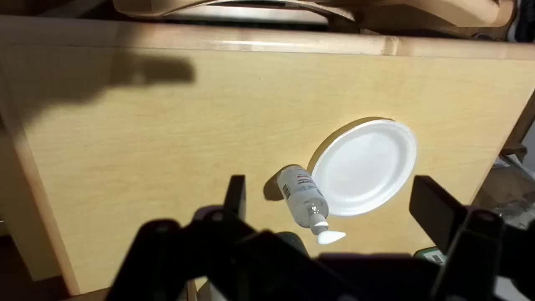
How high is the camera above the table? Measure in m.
0.416 m
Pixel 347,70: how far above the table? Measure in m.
0.000 m
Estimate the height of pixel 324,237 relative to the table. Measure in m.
0.150 m
